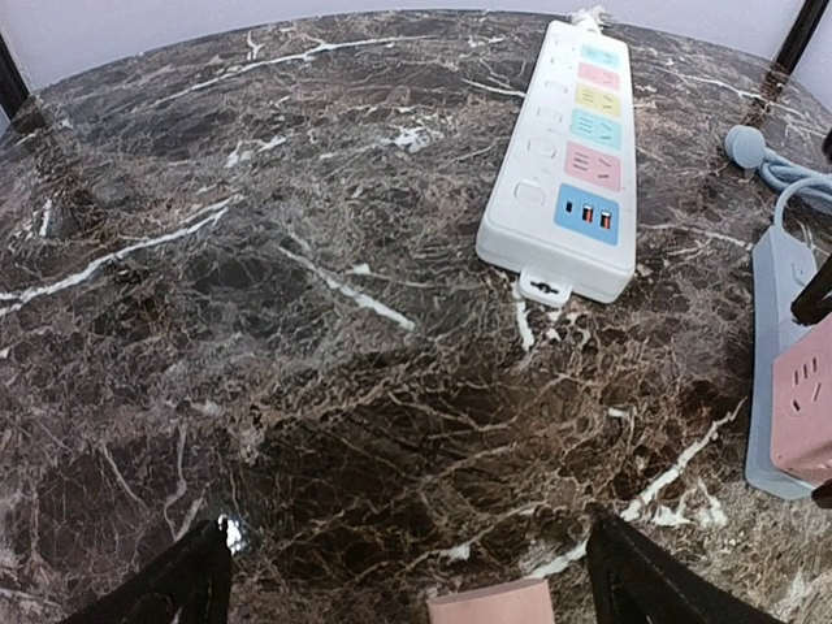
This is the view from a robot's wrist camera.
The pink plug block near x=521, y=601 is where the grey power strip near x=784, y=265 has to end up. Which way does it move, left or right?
Left.
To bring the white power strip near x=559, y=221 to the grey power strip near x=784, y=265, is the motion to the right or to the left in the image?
Right.
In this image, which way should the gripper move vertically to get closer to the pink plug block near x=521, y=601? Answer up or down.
Down.
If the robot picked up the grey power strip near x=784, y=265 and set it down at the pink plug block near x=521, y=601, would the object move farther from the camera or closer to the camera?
Closer.
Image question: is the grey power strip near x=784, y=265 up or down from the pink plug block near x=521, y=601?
Up.
